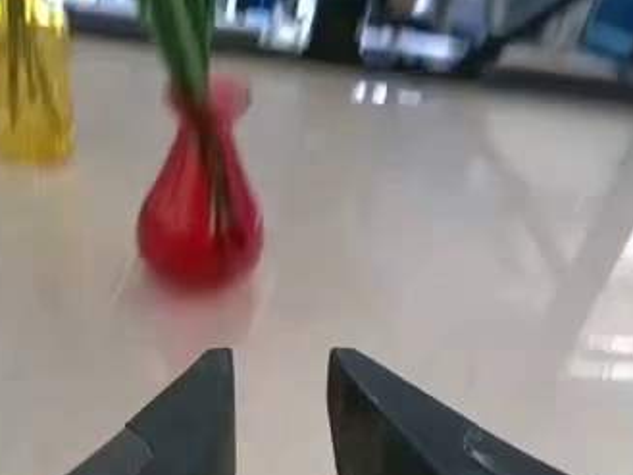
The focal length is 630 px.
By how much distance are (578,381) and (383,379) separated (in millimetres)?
276

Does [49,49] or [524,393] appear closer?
[524,393]

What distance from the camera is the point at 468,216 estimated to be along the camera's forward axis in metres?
0.47

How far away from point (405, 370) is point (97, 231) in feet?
0.66

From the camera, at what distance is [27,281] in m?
0.32

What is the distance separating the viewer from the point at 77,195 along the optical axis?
40.7 cm

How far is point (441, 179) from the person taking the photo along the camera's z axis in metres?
0.52

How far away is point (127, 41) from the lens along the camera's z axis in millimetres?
716

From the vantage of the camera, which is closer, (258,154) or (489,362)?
(489,362)

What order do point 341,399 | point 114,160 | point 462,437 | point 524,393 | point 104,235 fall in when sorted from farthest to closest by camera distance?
point 114,160
point 104,235
point 524,393
point 341,399
point 462,437

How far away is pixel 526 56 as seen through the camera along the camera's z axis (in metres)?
0.77

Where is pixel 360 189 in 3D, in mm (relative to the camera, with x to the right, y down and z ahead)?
(31, -36, 483)

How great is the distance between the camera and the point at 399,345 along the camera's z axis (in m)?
0.33

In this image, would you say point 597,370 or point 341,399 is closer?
point 341,399

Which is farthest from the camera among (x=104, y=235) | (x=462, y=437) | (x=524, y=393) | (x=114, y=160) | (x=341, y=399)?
(x=114, y=160)

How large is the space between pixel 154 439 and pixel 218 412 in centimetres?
1.1

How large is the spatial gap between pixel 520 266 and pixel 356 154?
0.563ft

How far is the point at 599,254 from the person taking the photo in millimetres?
456

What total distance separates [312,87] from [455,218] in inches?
10.66

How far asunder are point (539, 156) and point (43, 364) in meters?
0.47

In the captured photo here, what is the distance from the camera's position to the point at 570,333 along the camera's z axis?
0.37m

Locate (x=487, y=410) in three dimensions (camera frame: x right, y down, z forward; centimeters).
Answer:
(7.9, 8.2, 30.4)

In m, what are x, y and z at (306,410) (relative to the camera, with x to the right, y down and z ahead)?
(-0.005, 0.079, 0.282)
